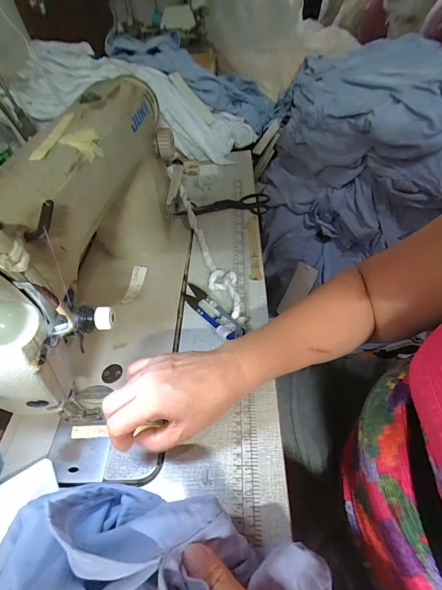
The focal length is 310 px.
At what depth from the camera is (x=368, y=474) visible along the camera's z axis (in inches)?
12.52

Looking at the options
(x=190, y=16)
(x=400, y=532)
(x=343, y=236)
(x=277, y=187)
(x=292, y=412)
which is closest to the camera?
(x=400, y=532)

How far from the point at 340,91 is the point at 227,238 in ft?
1.359

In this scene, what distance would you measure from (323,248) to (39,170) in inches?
19.38

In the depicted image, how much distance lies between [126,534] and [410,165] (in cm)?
59.4

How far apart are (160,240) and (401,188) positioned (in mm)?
403

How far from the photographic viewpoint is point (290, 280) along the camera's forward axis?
646 millimetres

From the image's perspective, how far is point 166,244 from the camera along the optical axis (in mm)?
514

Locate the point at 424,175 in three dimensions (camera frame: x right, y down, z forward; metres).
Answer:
(0.322, -0.190, 0.496)

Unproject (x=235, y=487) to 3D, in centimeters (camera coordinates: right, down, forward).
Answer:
(1.3, 17.1, 27.8)

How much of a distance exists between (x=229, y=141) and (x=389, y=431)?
0.673 m

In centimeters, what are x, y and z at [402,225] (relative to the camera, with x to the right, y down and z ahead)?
(31.9, -12.2, 55.0)

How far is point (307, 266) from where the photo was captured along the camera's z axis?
0.611 metres

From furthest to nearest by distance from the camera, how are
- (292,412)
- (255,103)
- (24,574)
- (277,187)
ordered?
1. (255,103)
2. (277,187)
3. (292,412)
4. (24,574)

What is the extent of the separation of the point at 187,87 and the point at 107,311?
1.998 feet

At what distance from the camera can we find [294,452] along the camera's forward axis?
1.612 feet

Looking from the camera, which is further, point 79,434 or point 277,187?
point 277,187

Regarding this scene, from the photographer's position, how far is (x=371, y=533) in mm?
338

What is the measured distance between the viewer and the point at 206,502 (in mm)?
229

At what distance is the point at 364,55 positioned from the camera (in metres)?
0.639

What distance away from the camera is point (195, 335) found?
0.395 metres

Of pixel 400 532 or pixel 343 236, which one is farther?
pixel 343 236

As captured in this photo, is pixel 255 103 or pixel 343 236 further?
pixel 255 103
